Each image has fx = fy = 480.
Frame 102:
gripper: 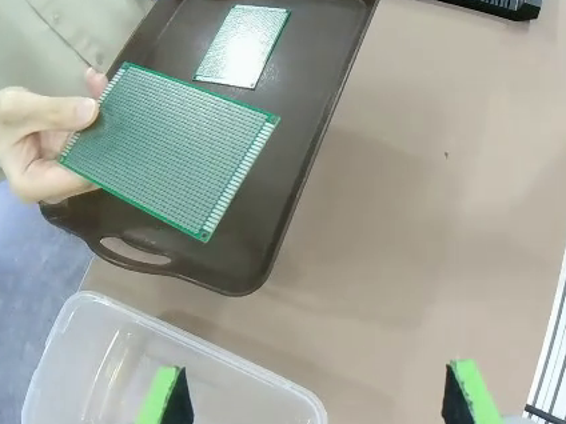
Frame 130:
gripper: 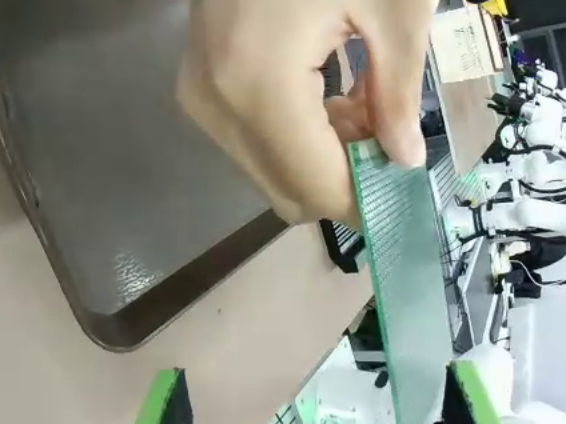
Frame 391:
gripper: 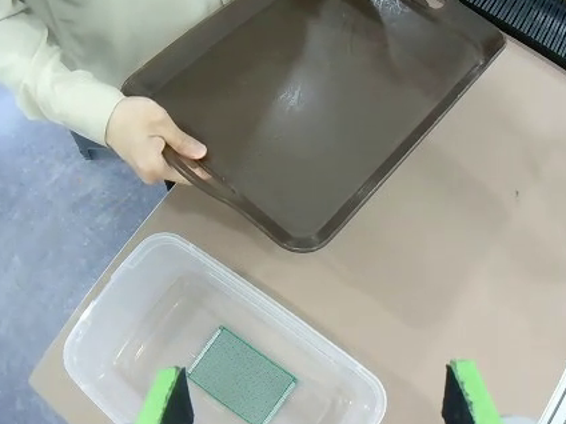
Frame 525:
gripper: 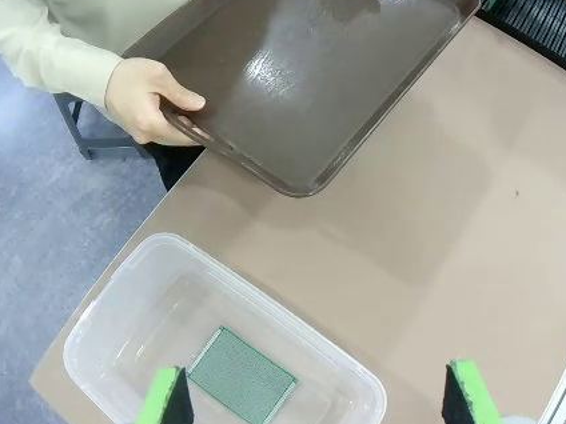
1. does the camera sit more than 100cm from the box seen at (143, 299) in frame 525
no
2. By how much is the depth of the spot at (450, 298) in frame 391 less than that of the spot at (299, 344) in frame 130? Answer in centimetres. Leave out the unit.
12.8
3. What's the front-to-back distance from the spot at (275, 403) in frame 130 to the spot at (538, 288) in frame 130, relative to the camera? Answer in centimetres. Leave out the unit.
217.0
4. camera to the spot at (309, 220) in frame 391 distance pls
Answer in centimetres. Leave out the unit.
48.4
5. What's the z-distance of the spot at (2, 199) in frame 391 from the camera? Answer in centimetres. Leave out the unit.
162.7
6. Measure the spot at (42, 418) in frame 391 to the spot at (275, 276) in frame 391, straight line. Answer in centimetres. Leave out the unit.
123.7
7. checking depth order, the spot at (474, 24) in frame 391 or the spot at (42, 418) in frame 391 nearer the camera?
spot at (474, 24) in frame 391
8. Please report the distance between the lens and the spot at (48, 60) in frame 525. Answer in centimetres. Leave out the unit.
48.0
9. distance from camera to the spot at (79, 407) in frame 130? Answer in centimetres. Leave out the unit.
40.9
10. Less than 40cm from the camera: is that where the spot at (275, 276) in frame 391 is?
no
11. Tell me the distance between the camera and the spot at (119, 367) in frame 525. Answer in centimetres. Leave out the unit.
57.7
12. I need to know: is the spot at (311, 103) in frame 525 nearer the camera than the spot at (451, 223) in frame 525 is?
yes
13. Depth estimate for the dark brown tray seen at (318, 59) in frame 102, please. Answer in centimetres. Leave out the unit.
50.0
